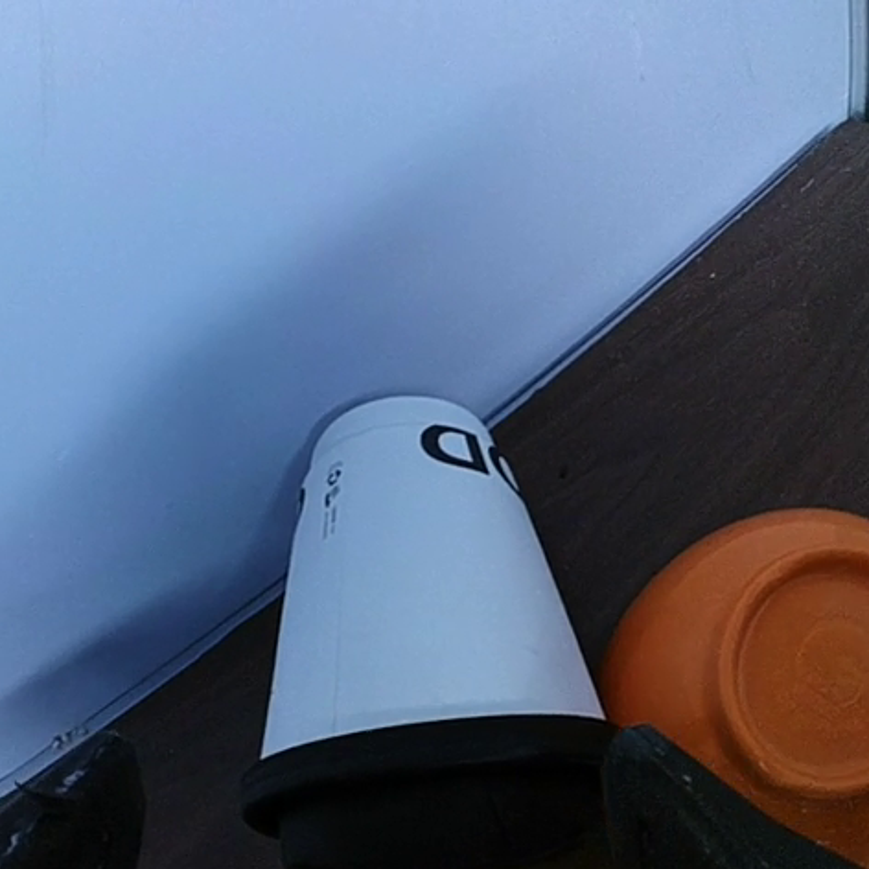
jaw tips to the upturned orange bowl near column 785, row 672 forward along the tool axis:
1.2 centimeters
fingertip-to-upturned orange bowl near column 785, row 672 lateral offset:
8.6 centimeters right
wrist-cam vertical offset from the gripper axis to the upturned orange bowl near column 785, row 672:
0.1 centimeters up
